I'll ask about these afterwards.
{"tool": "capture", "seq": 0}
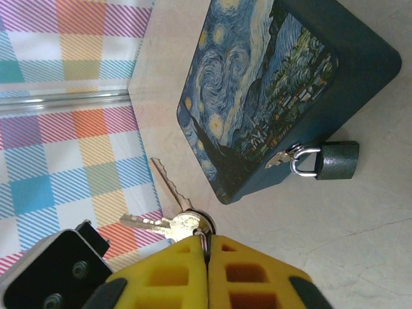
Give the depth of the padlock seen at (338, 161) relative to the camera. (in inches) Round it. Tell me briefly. Roughly 8 inches.
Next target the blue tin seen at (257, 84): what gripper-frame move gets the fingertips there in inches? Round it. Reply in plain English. 1 inch right, 2 inches up and 4 inches forward to reach the blue tin seen at (257, 84).
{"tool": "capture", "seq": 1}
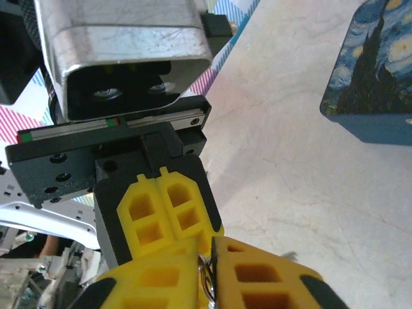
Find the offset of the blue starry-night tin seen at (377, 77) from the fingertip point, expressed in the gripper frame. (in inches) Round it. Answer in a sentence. It needs 6 inches right, 1 inch up and 6 inches forward.
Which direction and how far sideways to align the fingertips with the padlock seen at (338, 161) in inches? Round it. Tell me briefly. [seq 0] Looks like 4 inches right.
